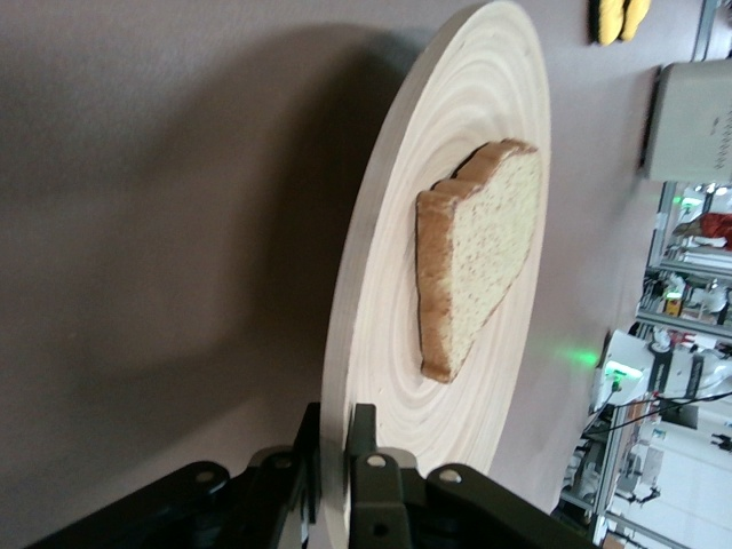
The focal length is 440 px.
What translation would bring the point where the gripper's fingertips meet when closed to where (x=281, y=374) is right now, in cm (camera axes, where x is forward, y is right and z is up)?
(3.8, -3.0, 1.9)

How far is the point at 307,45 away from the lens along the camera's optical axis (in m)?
0.176

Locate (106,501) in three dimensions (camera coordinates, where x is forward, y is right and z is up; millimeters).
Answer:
(148, -88, -75)

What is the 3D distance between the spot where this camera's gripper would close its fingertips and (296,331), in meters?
0.060

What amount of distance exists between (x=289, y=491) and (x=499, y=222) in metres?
0.201

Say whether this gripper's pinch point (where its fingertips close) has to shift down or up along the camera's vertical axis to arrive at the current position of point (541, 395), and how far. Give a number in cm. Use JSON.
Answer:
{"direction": "down", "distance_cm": 10.8}

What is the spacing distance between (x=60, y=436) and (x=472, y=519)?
12.1cm

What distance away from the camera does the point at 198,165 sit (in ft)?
0.491

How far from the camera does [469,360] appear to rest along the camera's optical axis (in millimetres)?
315

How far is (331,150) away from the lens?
19.9 centimetres

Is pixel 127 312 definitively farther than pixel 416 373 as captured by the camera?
No

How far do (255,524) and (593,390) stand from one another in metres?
1.222

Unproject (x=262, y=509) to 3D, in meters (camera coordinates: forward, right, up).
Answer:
(0.092, -0.022, -0.048)

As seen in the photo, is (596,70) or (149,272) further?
(596,70)

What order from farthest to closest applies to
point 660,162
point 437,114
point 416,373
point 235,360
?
point 660,162 → point 416,373 → point 437,114 → point 235,360

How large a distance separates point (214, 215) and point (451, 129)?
0.419ft

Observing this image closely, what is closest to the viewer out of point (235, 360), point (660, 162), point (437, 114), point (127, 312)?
point (127, 312)

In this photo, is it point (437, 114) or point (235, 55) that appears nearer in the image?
point (235, 55)

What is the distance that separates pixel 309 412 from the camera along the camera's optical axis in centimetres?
15.2

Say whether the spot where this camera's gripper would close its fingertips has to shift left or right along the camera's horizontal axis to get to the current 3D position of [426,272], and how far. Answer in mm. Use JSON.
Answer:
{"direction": "right", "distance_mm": 39}

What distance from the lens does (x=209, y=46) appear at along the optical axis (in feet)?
0.475

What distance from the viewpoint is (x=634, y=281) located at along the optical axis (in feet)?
4.592

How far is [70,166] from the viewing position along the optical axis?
0.395 ft

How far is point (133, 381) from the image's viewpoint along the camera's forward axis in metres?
0.147

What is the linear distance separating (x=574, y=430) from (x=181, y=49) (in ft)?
3.587

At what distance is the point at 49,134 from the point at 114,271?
0.041m

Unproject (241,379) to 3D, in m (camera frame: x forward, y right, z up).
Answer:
(0.184, -0.053, -0.041)
